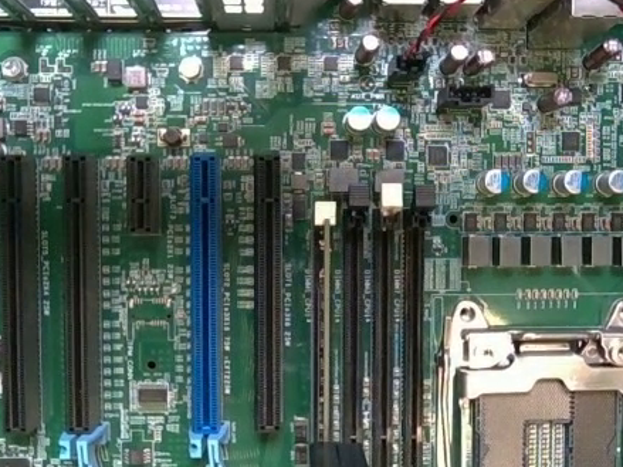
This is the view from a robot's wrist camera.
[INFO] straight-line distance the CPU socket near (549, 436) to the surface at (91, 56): 20.3 centimeters
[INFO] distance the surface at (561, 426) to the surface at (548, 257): 5.9 centimeters
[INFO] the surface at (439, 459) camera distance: 19.0 centimeters
